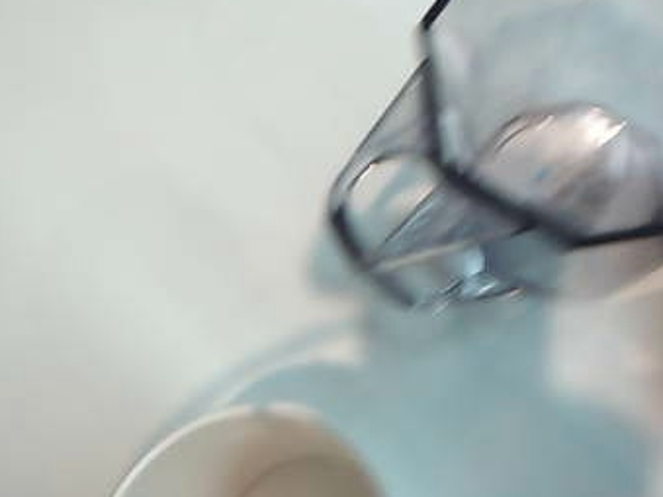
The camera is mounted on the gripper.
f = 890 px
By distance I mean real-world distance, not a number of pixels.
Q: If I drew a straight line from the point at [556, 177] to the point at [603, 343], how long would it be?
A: 5.3 centimetres
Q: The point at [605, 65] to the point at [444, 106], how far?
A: 9.6 centimetres
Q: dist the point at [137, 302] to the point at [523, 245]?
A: 15.5 centimetres
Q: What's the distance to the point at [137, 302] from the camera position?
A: 30.0 centimetres
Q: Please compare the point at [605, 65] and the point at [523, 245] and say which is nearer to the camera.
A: the point at [523, 245]
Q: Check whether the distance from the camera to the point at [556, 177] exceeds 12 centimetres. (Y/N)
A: Y
